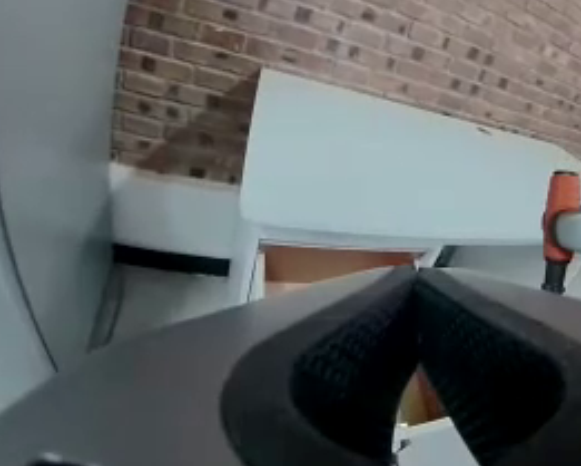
Question: For my depth test, please say which of the point at (266, 123) and the point at (199, 217) is the farther object.
Answer: The point at (199, 217)

Question: For my depth test, please say which of the point at (232, 210) and the point at (488, 239) is the farther object.
Answer: The point at (232, 210)

Question: Determine whether the point at (530, 166) is positioned at a distance of less than 400 millimetres from the camera.
Answer: No

Question: depth of the point at (575, 68)
Answer: Approximately 896 millimetres

Question: how far away is the point at (232, 210) from the point at (530, 166)
Answer: Approximately 953 millimetres

